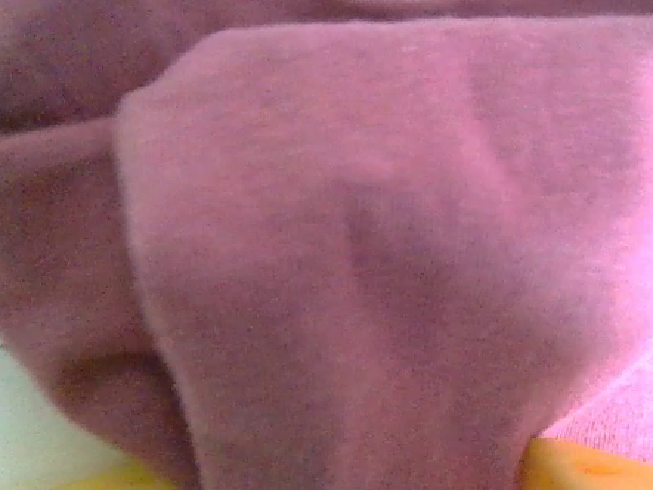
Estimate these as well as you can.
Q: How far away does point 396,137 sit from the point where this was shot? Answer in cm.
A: 7.0
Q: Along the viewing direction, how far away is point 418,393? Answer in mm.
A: 79
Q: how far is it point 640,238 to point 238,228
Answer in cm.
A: 5.9
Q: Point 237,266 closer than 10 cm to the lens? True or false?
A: true
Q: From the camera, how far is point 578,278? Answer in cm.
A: 7.9
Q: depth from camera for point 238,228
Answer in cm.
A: 6.5
